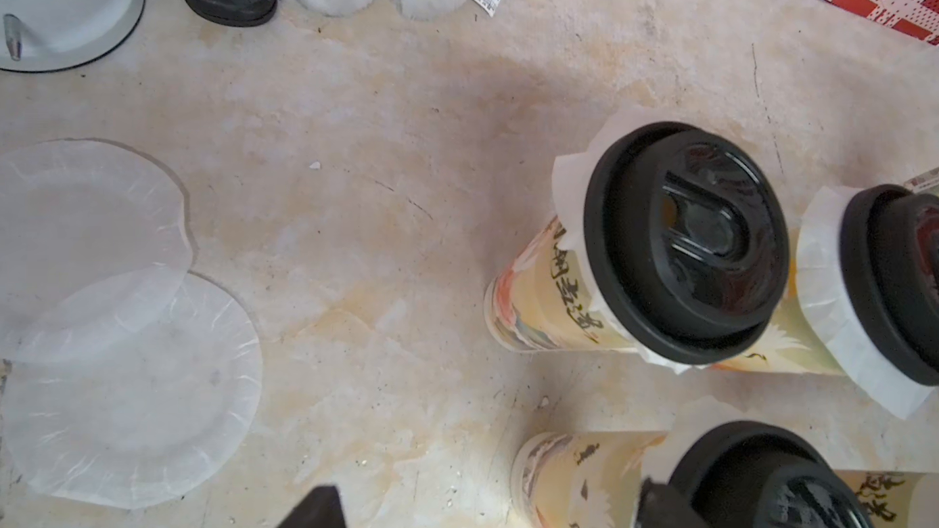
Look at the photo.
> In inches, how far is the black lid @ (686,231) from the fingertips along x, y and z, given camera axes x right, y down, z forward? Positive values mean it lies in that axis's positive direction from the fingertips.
(2.8, -2.2, 2.7)
